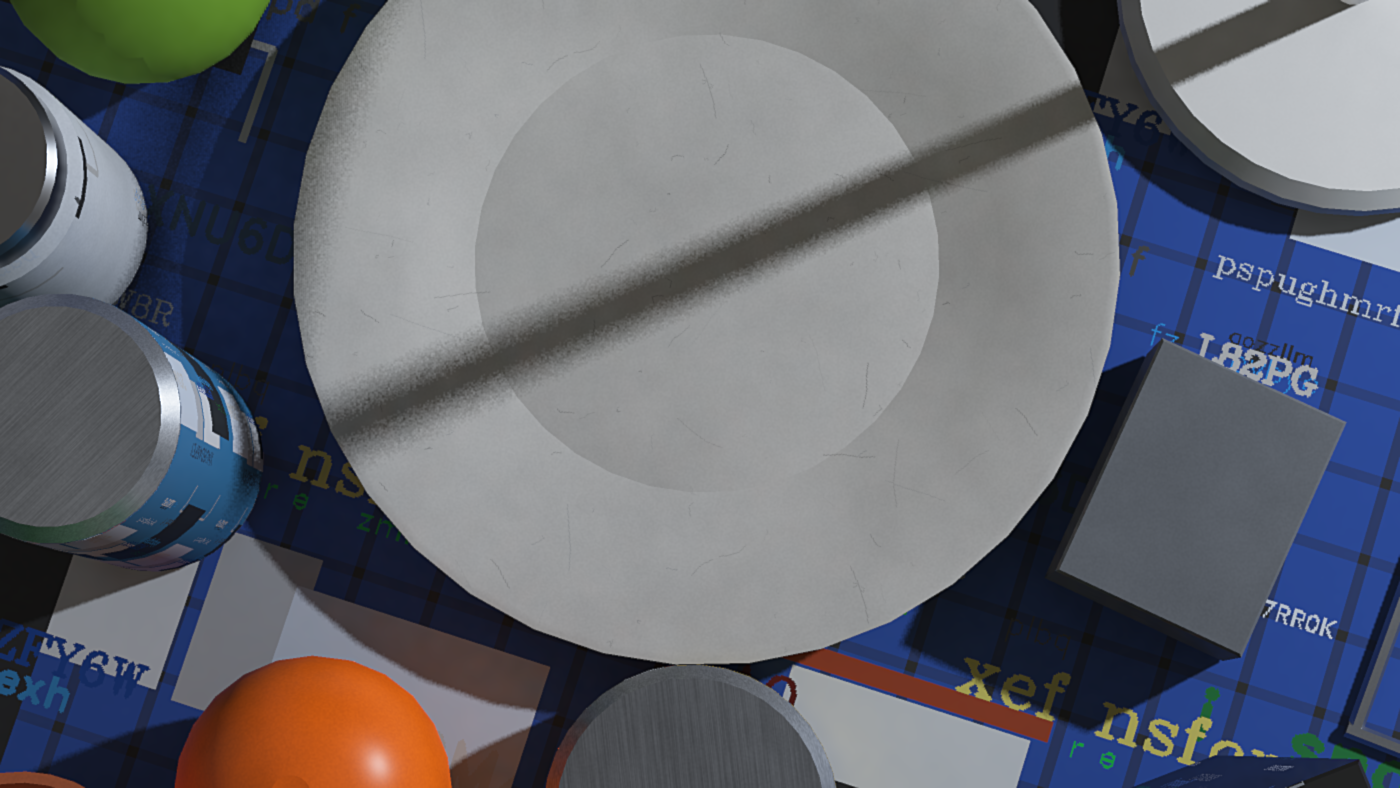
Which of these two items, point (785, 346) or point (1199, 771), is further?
point (785, 346)

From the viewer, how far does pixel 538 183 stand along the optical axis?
82.1cm

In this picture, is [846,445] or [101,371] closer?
[101,371]

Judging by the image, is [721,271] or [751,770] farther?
[721,271]

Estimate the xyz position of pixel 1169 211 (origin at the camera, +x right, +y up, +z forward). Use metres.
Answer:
(0.144, 0.056, 0.818)

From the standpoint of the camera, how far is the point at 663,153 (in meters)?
0.821

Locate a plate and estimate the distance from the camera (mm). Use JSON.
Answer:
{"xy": [706, 303], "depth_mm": 815}

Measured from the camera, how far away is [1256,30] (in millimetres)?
806

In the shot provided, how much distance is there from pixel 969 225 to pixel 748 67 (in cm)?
8.4

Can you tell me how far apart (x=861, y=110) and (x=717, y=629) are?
6.54 inches

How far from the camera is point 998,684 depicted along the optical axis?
2.628 ft

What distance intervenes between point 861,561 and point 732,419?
0.195 ft

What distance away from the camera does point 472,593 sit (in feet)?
2.578

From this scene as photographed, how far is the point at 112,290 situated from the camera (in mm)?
808

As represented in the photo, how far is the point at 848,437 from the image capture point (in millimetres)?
808

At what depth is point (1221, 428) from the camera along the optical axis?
775mm

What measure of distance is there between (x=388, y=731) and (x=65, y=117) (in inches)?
7.62

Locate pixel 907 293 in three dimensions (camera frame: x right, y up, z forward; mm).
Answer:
(63, 31, 813)
